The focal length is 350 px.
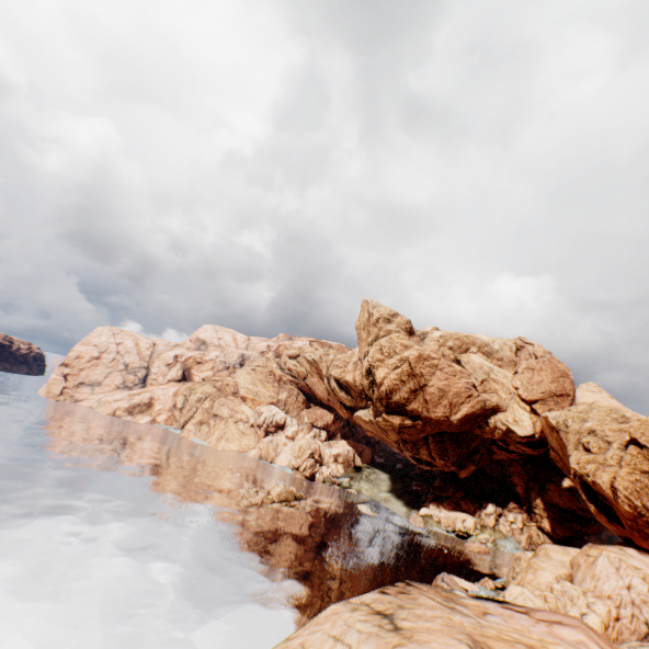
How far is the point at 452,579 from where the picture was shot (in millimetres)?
43626

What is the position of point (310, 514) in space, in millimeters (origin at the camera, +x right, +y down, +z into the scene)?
(-2351, 32968, 59635)

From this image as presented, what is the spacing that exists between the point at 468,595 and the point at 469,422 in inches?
2368

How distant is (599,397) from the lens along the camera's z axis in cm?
7876

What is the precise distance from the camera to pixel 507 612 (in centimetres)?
864

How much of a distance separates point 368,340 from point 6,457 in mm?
64880

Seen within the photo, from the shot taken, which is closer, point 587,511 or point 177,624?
point 177,624

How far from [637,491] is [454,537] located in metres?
37.1

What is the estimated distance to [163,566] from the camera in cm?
3435

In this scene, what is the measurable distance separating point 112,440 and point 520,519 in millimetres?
87336

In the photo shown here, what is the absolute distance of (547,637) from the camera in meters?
7.24

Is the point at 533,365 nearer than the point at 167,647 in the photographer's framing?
No

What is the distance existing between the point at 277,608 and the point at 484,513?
181 ft

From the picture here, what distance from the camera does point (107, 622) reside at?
84.1ft

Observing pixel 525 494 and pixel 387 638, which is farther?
pixel 525 494

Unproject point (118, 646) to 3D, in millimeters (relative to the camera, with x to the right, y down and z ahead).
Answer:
(-14269, 22447, 23735)

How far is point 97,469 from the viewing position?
56596 millimetres

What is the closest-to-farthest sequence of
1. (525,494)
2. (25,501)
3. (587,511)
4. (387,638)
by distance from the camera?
(387,638)
(25,501)
(587,511)
(525,494)

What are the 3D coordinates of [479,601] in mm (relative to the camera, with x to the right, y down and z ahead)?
(4101, 7359, 9179)

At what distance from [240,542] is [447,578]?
2583 cm

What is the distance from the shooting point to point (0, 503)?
38.8 m

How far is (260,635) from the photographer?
28.1 metres

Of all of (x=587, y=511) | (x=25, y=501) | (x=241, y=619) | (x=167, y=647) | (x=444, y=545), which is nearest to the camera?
(x=167, y=647)
